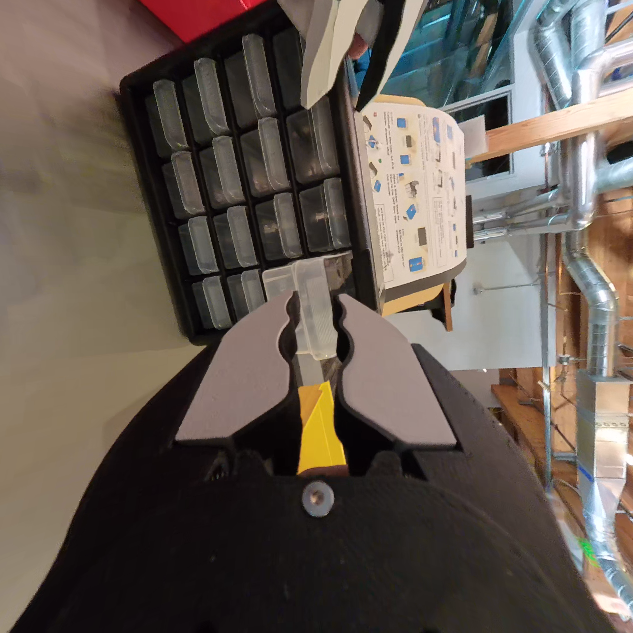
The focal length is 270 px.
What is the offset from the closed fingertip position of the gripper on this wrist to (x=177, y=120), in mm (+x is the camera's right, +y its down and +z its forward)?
(-130, -172, 104)

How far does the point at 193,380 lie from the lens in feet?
0.255

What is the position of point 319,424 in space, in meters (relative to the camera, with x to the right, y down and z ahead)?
(0.006, 0.191, 0.468)

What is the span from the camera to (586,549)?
336.6cm

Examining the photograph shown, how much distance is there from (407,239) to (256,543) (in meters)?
0.485

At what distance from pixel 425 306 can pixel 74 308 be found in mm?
1811

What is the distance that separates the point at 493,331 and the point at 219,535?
16.895 ft

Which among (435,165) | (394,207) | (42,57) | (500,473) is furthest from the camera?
(435,165)

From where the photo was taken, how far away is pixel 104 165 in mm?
236

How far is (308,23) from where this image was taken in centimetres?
16.0

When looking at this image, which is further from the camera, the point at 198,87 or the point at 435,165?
the point at 435,165

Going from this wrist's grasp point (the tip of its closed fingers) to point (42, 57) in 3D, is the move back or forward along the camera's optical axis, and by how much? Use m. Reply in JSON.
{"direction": "forward", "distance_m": 0.058}

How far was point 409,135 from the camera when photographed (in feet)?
1.435

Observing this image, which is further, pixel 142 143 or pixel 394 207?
pixel 394 207

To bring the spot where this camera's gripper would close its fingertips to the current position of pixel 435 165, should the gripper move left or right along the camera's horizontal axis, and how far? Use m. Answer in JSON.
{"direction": "right", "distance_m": 0.211}

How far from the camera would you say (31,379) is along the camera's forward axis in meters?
0.175

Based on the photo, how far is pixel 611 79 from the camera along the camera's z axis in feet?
7.863

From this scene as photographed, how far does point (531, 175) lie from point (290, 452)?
437.9cm

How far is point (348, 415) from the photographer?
0.070 metres

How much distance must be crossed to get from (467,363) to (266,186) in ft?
16.708

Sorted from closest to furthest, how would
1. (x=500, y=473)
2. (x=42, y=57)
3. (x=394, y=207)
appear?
(x=500, y=473), (x=42, y=57), (x=394, y=207)

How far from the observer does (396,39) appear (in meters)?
0.194

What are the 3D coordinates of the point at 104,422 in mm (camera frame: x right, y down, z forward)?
(-170, 85, 213)

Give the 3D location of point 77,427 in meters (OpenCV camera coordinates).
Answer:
(-0.176, 0.081, 0.195)

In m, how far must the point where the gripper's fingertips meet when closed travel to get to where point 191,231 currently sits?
0.184

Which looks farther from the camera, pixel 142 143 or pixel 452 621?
pixel 142 143

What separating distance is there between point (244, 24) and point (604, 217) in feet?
14.893
